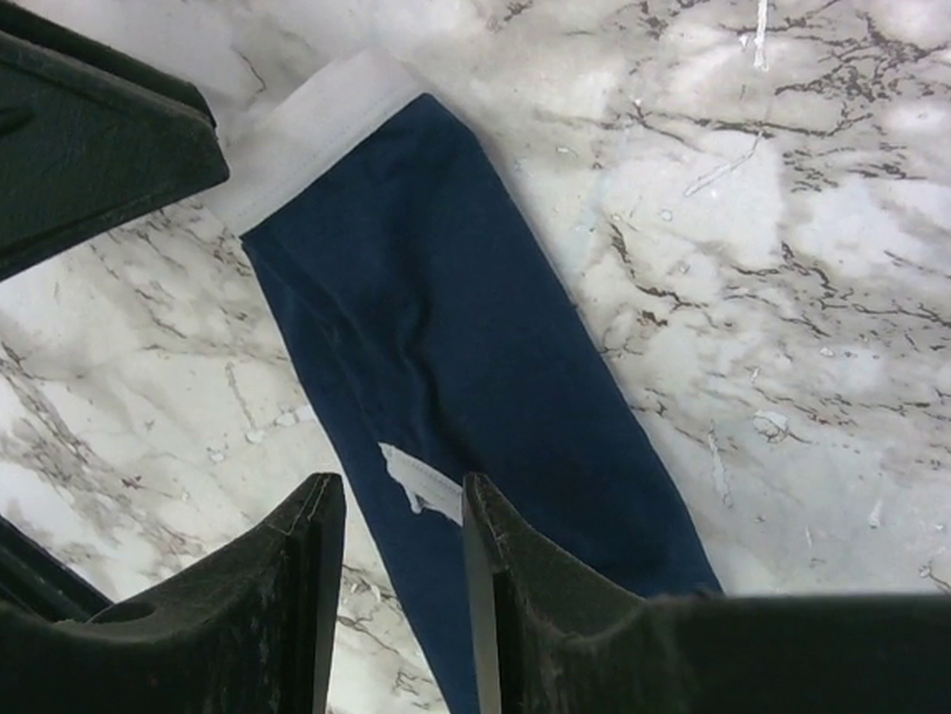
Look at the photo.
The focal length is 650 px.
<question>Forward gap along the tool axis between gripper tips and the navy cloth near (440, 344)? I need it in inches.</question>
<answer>approx. 1.9 inches</answer>
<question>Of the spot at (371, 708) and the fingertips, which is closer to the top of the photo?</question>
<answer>the fingertips</answer>
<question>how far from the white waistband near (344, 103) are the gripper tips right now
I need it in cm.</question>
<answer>approx. 10.0 centimeters</answer>
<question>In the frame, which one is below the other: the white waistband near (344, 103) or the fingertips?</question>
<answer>the fingertips</answer>
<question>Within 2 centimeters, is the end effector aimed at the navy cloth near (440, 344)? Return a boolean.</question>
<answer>true</answer>
